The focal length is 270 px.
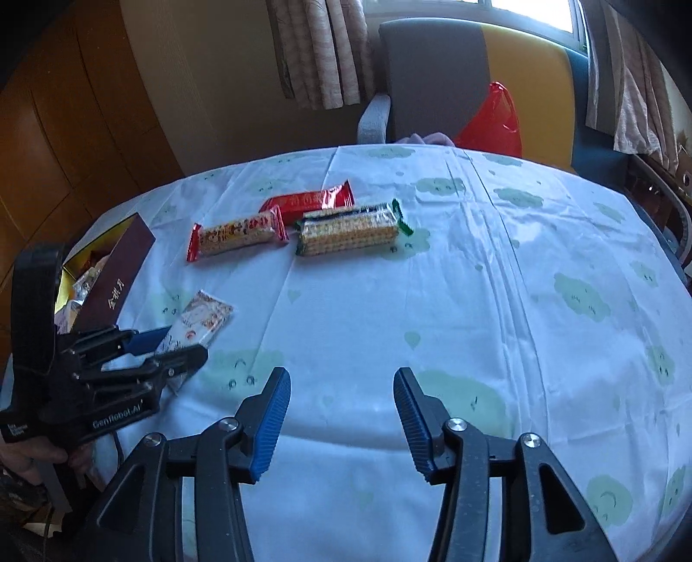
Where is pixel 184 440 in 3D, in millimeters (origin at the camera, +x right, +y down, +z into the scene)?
(-52, 47, 69)

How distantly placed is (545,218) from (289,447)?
336mm

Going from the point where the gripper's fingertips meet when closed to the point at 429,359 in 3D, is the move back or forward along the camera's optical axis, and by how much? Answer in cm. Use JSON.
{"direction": "forward", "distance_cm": 3.3}

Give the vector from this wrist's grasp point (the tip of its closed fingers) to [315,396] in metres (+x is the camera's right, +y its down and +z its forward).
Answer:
(-0.017, 0.023, 0.030)

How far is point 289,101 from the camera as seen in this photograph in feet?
3.43

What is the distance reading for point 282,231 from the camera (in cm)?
26.2

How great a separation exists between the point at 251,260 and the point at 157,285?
0.13m

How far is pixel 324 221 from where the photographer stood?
9.66 inches

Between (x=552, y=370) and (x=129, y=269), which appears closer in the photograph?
(x=552, y=370)

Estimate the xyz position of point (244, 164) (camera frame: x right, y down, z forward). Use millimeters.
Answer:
(-180, -256, 427)

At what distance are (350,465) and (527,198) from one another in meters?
0.34

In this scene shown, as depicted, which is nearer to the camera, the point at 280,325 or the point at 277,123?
the point at 280,325

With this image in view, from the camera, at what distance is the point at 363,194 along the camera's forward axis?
293 millimetres

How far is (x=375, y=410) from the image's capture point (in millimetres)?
148

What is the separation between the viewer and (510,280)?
0.619 ft

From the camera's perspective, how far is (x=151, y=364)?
0.459ft

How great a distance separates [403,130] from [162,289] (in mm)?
958

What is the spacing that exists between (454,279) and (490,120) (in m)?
0.54

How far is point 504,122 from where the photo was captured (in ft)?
1.38

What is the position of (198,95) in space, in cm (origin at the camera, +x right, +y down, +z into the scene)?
(-82.9, -120.3, 103.3)

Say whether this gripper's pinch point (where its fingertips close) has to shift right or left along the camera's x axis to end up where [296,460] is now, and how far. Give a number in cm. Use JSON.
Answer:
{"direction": "left", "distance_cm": 2.7}

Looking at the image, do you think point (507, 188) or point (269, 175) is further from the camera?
point (269, 175)

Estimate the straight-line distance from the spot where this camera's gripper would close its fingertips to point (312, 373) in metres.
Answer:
0.05

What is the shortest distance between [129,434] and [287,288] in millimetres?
195

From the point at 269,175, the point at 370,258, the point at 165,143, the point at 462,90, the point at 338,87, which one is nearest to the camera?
the point at 370,258

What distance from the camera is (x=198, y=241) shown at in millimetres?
268

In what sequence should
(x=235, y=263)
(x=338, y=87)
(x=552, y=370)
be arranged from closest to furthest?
(x=552, y=370), (x=235, y=263), (x=338, y=87)
